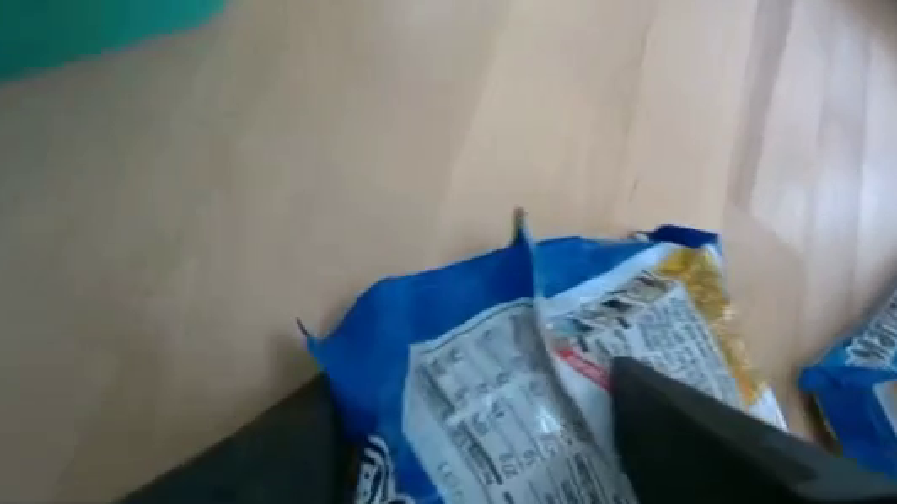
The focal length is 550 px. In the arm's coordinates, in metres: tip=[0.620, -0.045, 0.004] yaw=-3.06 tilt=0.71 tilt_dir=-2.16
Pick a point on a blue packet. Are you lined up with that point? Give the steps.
Blue packet: at (875, 376)
Where the gripper would land if it went straight down: (476, 397)
Offset right in the picture ~ 0.140 m
Offset up in the picture ~ 0.007 m
Picture right, in the arm's axes = (cos(yaw), sin(yaw)) = (cos(-3.06), sin(-3.06)) = (-0.997, -0.082)
Picture up, in the arm's axes = (-sin(yaw), cos(yaw)) = (0.082, -0.997)
Move = offset right * picture right + offset up * picture up = 0.140 * (-0.997, -0.082) + 0.007 * (0.082, -0.997) = (-0.139, -0.018) m
New position = tip + move = (0.620, -0.045) + (-0.139, -0.018) = (0.481, -0.063) m
Distance to move = sqrt((-0.139)**2 + (-0.018)**2) = 0.140 m
Lined up (within 0.02 m)? 0.140 >= 0.02, so no
